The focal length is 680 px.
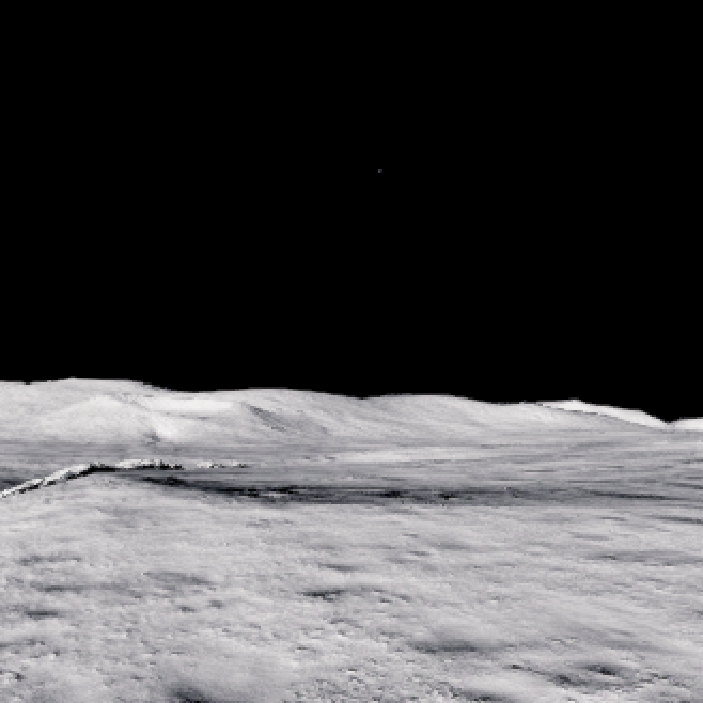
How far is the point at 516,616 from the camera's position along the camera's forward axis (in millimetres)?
7788

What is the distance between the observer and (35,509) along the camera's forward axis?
51.3ft

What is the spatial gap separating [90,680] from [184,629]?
1.52 meters

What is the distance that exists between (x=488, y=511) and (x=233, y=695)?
7.94 m

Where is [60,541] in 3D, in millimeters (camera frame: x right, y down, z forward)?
(-5493, 3680, 12000)

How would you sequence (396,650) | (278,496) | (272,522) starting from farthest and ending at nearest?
(278,496) → (272,522) → (396,650)

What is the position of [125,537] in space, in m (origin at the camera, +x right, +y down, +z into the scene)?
(-4.22, 3.55, 11.96)

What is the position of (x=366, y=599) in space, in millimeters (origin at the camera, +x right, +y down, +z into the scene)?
(157, 3172, 8340)

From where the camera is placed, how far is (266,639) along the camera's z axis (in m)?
7.22

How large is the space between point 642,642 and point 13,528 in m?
12.5

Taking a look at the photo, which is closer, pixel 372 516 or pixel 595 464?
pixel 372 516

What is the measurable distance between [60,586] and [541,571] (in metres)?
6.91

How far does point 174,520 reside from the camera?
13081mm

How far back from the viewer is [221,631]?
7.51m

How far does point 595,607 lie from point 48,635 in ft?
21.1

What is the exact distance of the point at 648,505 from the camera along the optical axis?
1361cm

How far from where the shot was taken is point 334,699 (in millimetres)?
5844

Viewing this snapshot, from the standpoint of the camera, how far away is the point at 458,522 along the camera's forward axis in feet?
40.2

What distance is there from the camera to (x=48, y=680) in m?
6.21

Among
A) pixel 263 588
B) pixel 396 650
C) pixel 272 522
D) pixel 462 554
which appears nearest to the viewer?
pixel 396 650

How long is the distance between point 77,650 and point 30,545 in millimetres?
5863

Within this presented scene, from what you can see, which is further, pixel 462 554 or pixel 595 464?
pixel 595 464

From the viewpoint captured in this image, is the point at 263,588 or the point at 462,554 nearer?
the point at 263,588
